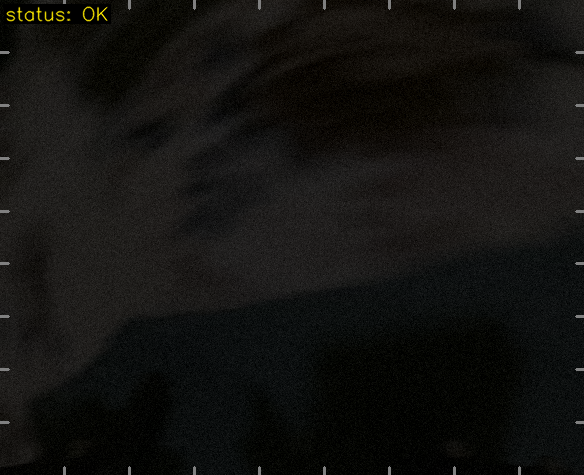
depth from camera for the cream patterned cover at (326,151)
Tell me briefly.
Somewhere near 181 millimeters.

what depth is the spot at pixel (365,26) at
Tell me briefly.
173 millimeters, roughly.

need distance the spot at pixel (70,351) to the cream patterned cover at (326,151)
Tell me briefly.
Straight line: 317 millimeters.

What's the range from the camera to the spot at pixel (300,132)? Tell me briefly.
About 189 millimeters from the camera.

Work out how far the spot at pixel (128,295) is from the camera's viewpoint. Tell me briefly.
255 millimeters, roughly.

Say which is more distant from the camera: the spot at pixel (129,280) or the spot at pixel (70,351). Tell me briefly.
The spot at pixel (70,351) is farther.

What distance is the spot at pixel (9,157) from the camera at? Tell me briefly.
Depth: 472 millimeters.

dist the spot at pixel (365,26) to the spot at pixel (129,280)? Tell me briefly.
About 242 millimeters, straight-line.

